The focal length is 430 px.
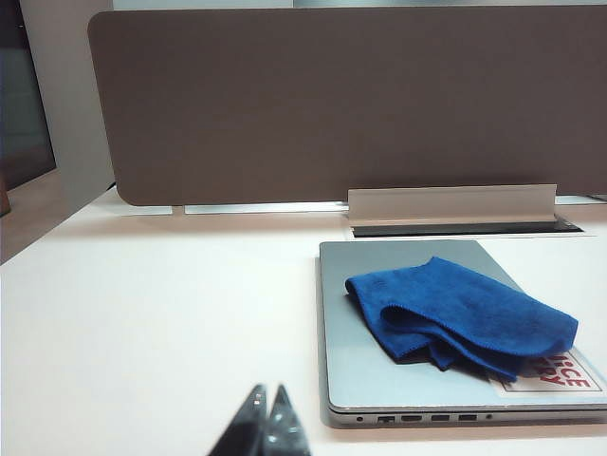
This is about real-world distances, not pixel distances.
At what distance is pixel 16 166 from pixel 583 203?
4.422 meters

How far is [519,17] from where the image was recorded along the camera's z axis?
68.1 cm

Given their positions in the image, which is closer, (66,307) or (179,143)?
(66,307)

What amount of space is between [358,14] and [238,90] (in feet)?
0.733

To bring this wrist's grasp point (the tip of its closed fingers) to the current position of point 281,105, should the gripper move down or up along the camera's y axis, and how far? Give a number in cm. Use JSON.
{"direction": "up", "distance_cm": 24.6}

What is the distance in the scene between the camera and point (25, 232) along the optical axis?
2.841 m

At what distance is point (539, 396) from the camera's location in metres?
0.332

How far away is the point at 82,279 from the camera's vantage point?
0.575 metres

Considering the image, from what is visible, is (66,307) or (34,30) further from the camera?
(34,30)

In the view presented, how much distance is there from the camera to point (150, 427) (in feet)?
1.111

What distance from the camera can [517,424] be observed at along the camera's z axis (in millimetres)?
332

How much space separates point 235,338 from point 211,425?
4.45 inches

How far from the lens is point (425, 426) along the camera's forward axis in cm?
33.2

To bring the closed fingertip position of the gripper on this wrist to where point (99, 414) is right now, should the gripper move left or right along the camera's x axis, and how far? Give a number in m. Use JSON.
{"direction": "left", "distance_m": 0.163}

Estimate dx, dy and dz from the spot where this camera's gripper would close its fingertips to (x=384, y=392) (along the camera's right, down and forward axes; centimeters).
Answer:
(6.7, 9.0, 24.4)

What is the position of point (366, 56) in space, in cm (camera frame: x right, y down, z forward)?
(8.9, -27.9, 69.8)

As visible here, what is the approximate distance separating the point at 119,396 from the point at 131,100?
0.516 meters

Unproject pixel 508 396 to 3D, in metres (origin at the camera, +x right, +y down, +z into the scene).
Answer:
(0.152, 0.129, 0.333)

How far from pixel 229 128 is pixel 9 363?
46.9cm

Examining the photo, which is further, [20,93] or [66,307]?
[20,93]

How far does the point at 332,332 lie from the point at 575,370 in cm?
20.8

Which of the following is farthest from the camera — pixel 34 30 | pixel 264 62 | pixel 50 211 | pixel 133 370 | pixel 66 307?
pixel 50 211

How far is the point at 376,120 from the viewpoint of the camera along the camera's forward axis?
2.426 ft

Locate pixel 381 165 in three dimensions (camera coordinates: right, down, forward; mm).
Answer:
(126, -114, 773)

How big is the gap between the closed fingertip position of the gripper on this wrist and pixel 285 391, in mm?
293

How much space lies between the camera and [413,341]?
0.377 meters

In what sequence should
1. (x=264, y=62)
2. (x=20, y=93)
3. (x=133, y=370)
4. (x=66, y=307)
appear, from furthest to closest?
(x=20, y=93)
(x=264, y=62)
(x=66, y=307)
(x=133, y=370)
